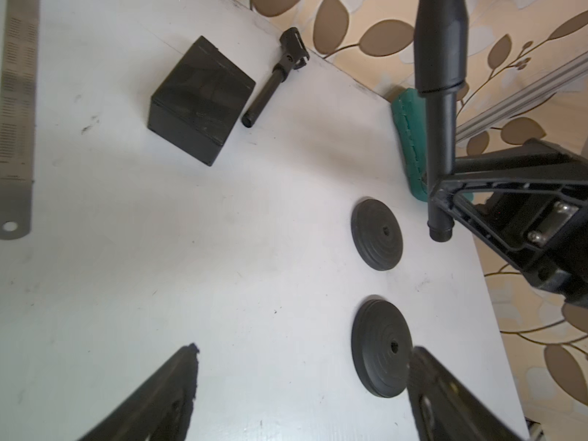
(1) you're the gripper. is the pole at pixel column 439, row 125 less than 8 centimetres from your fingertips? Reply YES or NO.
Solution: NO.
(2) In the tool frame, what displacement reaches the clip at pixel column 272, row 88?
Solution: Left: 4.4 centimetres, then up: 8.7 centimetres, then forward: 32.0 centimetres.
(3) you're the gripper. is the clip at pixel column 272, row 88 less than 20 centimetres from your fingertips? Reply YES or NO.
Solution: NO.
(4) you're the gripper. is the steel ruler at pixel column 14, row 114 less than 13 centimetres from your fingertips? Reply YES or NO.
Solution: NO.
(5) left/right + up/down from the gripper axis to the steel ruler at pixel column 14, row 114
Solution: Left: 22.4 centimetres, then up: 7.0 centimetres.
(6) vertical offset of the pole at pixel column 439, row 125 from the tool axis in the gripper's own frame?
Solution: Up: 6.7 centimetres.
